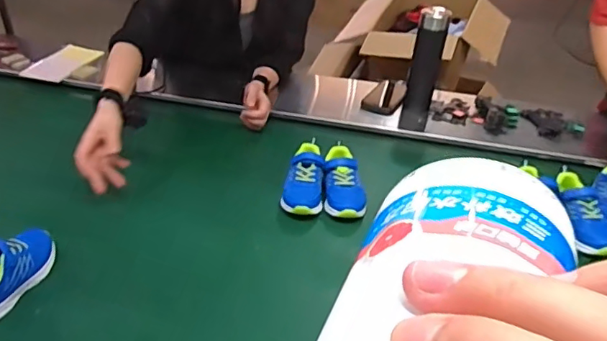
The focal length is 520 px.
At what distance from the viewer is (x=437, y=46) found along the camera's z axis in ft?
4.060

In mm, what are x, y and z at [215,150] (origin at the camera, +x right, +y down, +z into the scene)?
(-216, -47, 1244)

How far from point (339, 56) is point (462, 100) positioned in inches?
41.77

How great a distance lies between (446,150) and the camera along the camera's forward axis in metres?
1.289

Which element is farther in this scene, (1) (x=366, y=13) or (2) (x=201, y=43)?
(1) (x=366, y=13)

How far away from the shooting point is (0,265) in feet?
2.266

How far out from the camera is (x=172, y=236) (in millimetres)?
840

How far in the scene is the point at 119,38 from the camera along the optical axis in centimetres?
106.6

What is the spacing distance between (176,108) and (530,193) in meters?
1.130

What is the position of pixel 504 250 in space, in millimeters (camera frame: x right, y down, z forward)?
(54, 22, 148)

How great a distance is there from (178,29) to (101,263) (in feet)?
2.386

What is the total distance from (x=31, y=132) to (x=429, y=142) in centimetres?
111.5

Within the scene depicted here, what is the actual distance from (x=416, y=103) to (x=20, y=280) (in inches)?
36.85

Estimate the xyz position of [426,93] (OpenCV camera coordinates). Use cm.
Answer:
(28.0, -17.7, 127.4)

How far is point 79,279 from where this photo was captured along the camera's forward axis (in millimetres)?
717

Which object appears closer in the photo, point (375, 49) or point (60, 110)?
point (60, 110)

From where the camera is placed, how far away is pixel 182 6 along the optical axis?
48.42 inches

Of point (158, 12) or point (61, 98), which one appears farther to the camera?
point (61, 98)

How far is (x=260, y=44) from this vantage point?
1335mm

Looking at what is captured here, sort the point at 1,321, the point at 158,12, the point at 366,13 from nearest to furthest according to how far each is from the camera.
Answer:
the point at 1,321, the point at 158,12, the point at 366,13

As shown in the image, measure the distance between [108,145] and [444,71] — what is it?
1.491 meters

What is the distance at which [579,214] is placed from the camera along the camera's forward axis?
0.936 m

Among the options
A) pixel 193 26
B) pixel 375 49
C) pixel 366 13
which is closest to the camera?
pixel 193 26
